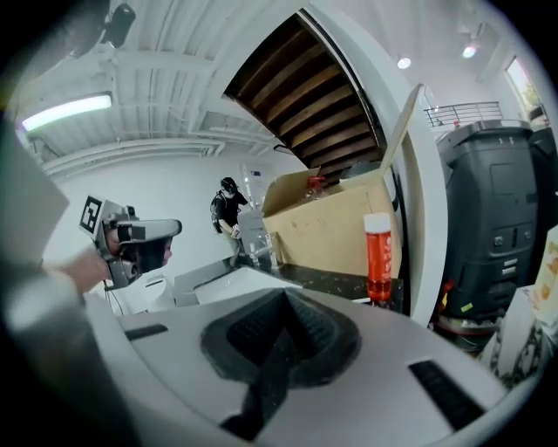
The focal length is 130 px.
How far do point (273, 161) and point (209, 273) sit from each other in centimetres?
343.6

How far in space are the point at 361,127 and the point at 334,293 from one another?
6.931ft

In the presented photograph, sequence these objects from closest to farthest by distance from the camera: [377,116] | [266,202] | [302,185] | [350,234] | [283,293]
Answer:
1. [283,293]
2. [350,234]
3. [266,202]
4. [302,185]
5. [377,116]

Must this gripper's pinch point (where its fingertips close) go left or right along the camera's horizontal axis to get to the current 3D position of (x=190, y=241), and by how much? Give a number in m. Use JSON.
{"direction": "left", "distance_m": 1.659}

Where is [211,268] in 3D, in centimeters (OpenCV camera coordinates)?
(-46.3, 30.1, 74.8)

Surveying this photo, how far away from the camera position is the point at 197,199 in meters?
2.184

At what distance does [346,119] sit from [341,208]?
1768mm

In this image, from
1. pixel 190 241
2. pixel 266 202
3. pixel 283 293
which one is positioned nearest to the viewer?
pixel 283 293

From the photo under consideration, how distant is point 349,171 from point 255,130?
7.109 ft

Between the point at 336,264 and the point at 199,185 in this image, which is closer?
the point at 336,264

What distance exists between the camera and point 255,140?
8.078 feet

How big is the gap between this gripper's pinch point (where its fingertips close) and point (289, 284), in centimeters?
40.3

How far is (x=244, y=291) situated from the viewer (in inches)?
20.49

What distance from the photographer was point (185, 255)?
194.1cm

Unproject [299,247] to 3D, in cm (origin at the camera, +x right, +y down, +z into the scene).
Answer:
(6.3, 10.8, 53.1)

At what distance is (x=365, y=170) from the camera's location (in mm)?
1036

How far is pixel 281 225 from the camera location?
1.850 ft

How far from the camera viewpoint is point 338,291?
348 mm

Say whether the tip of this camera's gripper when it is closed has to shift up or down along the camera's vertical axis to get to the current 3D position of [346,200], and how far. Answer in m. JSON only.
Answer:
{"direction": "up", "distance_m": 0.109}

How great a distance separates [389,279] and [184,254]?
2648 mm

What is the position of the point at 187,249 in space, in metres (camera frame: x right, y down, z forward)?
(-1.708, 0.491, 1.975)

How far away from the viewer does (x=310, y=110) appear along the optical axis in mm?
1403

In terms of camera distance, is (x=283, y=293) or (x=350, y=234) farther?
(x=350, y=234)

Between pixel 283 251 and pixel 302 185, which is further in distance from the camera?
pixel 302 185

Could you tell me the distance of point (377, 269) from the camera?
10.08 inches

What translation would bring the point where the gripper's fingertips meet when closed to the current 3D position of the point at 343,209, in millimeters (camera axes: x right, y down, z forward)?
(173, -85, 237)

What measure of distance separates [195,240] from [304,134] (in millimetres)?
2582
